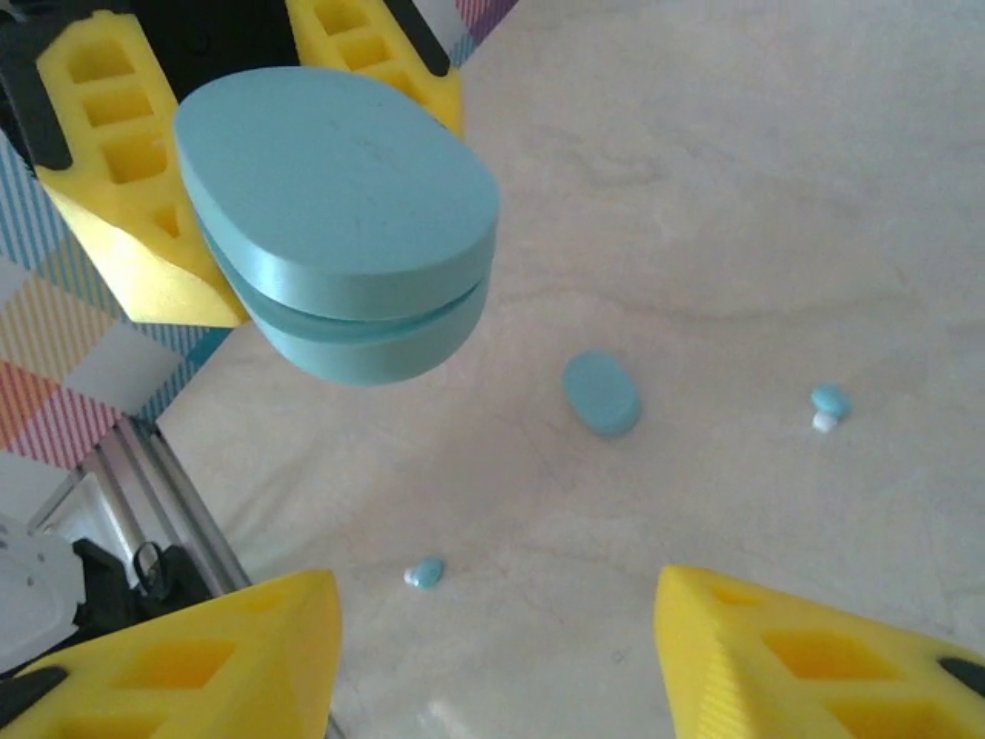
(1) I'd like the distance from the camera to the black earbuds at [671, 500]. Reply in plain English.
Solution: I can't spot any black earbuds.
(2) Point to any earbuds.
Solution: [830, 404]
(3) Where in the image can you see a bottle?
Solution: I don't see any bottle in this image.
